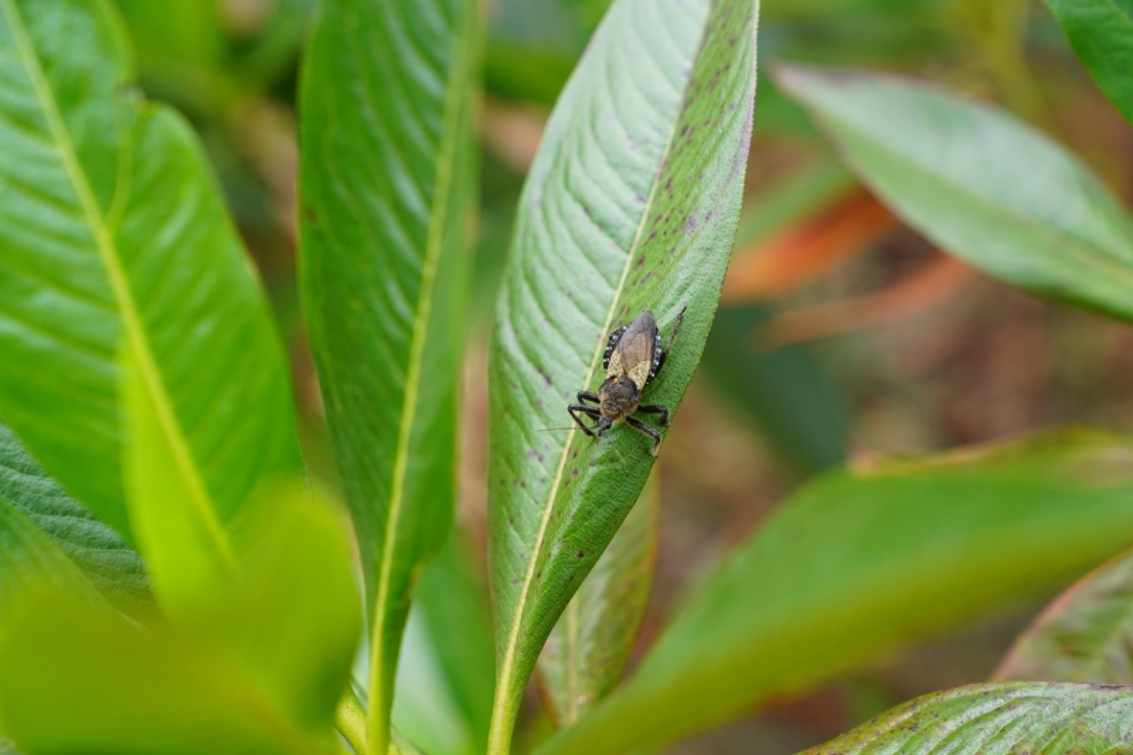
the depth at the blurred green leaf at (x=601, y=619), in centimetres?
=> 17.3
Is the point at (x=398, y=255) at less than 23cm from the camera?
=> yes
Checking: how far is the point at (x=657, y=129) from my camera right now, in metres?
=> 0.161
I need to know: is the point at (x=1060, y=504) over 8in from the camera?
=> no
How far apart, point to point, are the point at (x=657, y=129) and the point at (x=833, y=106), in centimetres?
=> 5.5
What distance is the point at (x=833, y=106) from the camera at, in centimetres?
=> 20.7
